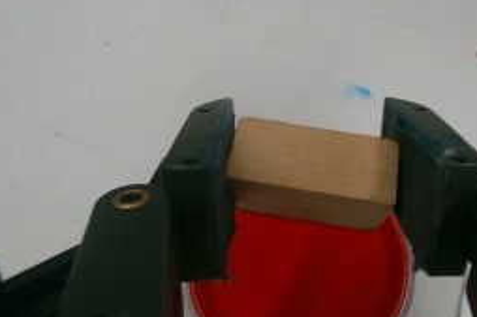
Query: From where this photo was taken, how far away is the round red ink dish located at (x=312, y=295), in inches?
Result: 5.3 in
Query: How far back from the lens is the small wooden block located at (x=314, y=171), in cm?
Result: 8.8 cm
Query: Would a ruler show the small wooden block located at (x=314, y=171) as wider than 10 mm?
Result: yes
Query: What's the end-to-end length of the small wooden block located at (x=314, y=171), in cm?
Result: 3.7 cm
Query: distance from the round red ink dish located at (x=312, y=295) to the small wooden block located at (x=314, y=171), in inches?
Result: 2.5 in
